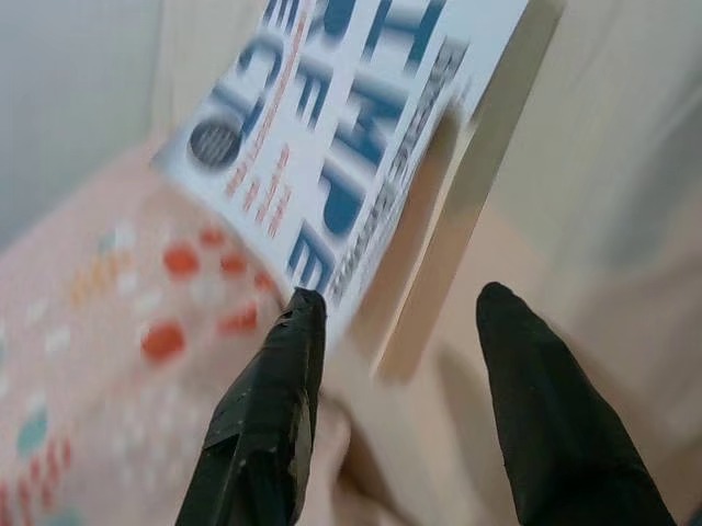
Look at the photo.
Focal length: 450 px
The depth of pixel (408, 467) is 19 cm.
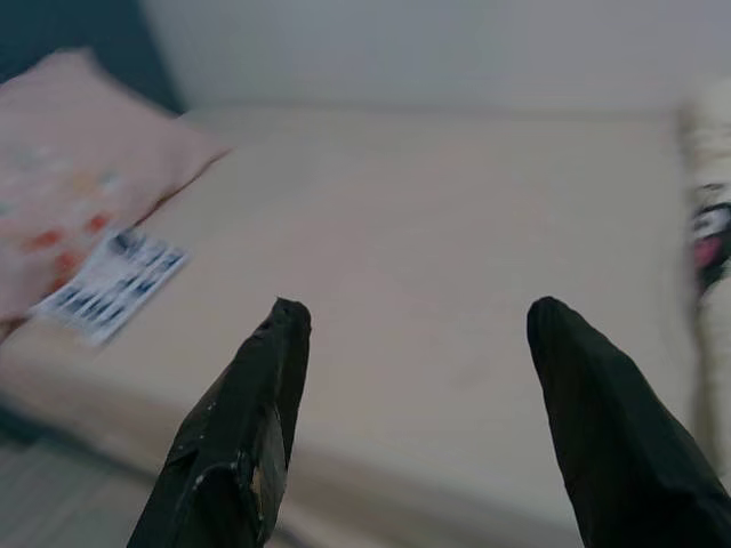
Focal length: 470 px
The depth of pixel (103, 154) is 89 cm.
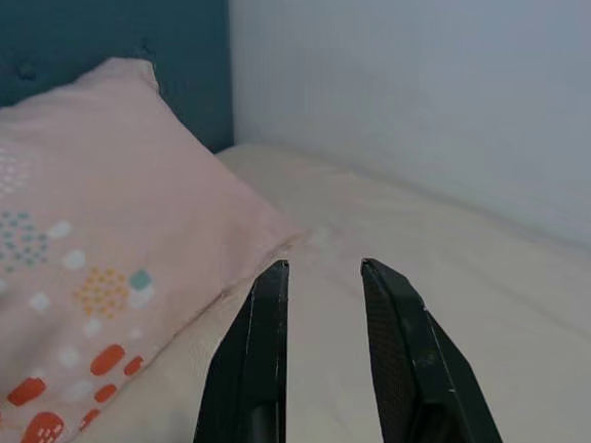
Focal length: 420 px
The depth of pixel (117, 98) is 57 cm.
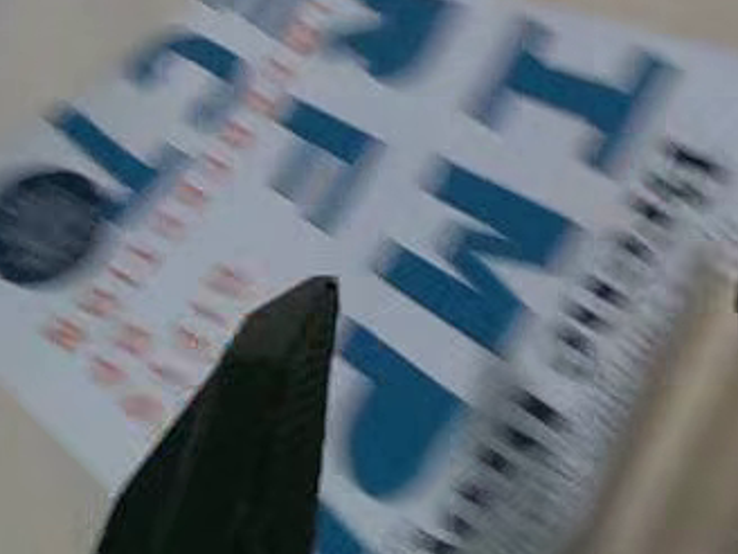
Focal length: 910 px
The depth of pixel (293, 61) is 24 cm.
